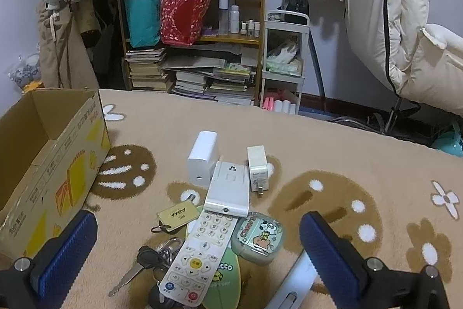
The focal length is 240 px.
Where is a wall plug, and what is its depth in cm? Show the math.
Location: (257, 165)
Edges: (255, 145), (262, 193)
Apparent size = √((262 − 255)² + (193 − 145)²) = 49 px
Real size ≈ 6.5 cm
Distance = focal length × real size ÷ apparent size = 240 × 6.5 ÷ 49 = 31.8 cm
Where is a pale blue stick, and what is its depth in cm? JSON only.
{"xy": [290, 293], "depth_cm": 18.2}
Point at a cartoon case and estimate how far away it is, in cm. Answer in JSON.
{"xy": [259, 238], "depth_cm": 23.3}
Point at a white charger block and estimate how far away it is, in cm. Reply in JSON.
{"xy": [202, 154], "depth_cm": 30.8}
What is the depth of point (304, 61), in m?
1.05
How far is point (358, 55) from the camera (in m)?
0.78
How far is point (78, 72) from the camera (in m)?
1.11
